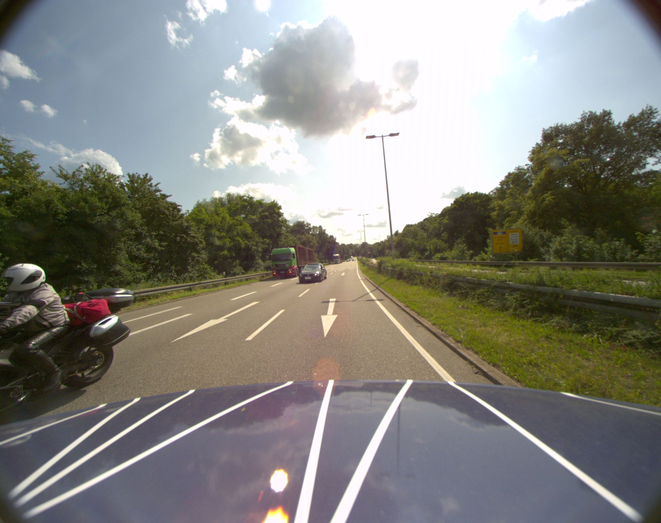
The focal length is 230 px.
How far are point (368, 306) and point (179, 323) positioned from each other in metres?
6.15

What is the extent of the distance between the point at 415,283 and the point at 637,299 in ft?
25.7

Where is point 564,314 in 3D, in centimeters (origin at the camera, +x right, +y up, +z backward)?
(408, -88, -406)

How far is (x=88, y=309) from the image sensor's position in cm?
330

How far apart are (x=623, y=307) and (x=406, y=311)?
417cm

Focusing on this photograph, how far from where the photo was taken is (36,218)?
9774 millimetres

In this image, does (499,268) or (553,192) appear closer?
(499,268)

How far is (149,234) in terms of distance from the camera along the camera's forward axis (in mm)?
15960

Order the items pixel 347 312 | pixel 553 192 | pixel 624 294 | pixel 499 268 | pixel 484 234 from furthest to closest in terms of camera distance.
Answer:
pixel 484 234 → pixel 553 192 → pixel 499 268 → pixel 347 312 → pixel 624 294

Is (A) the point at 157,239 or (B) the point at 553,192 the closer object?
(A) the point at 157,239

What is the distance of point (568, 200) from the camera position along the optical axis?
25.2 m

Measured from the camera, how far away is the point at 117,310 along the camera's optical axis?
3425mm

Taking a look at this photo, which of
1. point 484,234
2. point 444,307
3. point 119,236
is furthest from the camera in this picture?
point 484,234

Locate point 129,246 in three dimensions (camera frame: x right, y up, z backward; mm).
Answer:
(-12950, 1122, -14859)

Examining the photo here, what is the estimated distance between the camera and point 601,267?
12824 mm

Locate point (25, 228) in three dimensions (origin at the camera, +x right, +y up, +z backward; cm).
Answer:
(-1301, 150, -987)

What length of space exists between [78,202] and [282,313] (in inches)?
476

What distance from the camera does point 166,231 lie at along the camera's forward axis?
58.7 ft

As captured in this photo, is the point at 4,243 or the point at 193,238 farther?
the point at 193,238

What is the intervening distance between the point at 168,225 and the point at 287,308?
1562 cm

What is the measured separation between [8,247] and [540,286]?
17210mm

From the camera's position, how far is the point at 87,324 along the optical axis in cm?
304

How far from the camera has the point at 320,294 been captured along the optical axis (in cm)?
1212
